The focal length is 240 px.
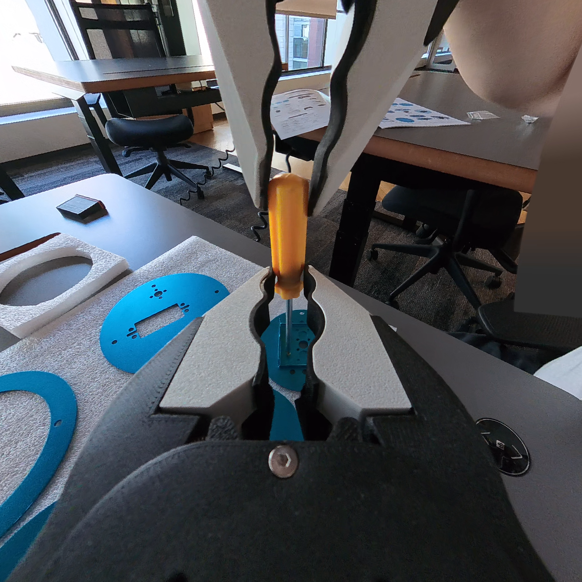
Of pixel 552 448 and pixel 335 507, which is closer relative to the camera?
pixel 335 507

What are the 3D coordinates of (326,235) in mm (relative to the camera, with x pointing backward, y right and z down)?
(-1581, 227, -358)

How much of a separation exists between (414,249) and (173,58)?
1.858 m

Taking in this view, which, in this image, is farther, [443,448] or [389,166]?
[389,166]

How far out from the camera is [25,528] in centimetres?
13.3

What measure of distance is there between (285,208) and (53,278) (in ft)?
1.052

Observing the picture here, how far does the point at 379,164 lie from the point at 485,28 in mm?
309

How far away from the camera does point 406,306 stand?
118.8 cm

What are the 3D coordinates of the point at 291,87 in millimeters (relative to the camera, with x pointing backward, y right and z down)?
(-4322, 3, -3603)

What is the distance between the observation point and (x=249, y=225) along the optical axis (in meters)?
1.617

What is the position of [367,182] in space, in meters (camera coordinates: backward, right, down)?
(-0.567, 0.179, -0.253)

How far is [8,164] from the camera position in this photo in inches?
84.98

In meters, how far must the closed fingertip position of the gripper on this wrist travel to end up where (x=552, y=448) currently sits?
0.222

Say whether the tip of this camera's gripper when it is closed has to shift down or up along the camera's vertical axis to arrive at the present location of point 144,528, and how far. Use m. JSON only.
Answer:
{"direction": "down", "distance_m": 0.055}

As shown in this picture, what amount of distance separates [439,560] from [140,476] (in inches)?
2.13

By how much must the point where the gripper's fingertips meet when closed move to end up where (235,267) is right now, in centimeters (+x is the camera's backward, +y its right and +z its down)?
(-13.9, -6.5, -1.4)

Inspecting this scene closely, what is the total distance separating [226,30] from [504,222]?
1095mm

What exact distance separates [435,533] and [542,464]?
0.204m

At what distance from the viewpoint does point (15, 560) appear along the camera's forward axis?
0.413 feet

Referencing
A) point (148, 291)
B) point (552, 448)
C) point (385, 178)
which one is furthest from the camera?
point (385, 178)

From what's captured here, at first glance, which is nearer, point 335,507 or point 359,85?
point 335,507

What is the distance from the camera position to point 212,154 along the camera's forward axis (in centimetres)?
254.3

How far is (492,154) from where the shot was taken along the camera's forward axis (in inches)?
15.49

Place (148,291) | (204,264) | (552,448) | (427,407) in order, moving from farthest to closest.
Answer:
1. (204,264)
2. (148,291)
3. (552,448)
4. (427,407)

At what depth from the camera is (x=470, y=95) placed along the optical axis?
76.7 centimetres

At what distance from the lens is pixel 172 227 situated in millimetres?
356

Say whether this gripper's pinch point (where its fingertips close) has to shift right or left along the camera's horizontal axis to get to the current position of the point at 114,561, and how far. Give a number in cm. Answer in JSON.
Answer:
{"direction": "left", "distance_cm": 2.7}
